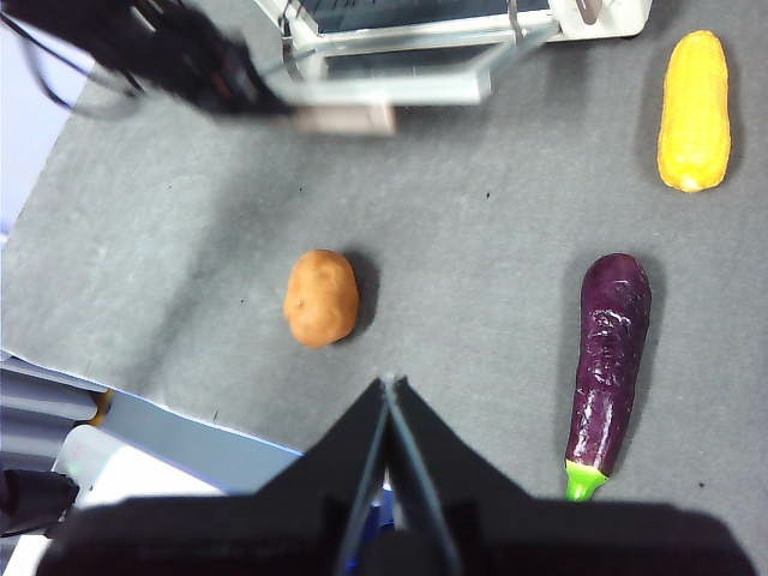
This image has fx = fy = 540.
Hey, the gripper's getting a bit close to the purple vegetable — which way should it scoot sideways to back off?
Left
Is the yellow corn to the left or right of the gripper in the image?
Right
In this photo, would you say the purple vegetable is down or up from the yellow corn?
Down
